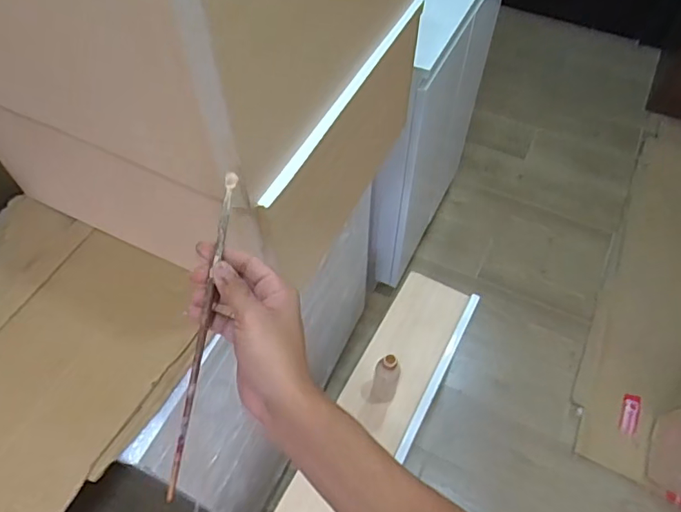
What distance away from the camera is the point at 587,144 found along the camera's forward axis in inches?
83.30

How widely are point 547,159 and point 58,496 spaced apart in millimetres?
2005

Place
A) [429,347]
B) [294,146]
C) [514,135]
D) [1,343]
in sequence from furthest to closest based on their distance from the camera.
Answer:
[514,135] → [429,347] → [1,343] → [294,146]

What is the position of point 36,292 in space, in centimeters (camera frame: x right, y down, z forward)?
(-40.3, 4.9, 69.4)

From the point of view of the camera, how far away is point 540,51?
232.5 centimetres

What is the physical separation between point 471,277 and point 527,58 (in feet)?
3.81

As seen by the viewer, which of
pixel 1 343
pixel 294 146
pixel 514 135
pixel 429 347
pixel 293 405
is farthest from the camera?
pixel 514 135

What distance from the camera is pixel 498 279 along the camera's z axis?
1747mm

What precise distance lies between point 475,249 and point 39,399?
1505 mm

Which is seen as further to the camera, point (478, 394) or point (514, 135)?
point (514, 135)

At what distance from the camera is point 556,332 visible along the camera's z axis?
161.1cm

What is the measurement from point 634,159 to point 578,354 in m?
0.95

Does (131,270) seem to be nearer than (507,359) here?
Yes

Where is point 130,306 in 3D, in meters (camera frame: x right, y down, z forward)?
(-0.277, 0.067, 0.688)

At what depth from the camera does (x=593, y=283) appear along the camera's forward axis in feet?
5.79

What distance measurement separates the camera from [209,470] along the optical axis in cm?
81.7

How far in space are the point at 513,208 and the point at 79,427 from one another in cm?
170.7

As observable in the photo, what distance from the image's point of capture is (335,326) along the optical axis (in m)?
1.35

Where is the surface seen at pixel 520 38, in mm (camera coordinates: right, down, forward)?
(812, -977, 2312)

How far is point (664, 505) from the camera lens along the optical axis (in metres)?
1.32

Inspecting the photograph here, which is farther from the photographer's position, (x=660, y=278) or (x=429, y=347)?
(x=660, y=278)

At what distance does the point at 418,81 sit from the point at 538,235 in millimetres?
1087

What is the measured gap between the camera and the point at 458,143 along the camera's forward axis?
1.72 m
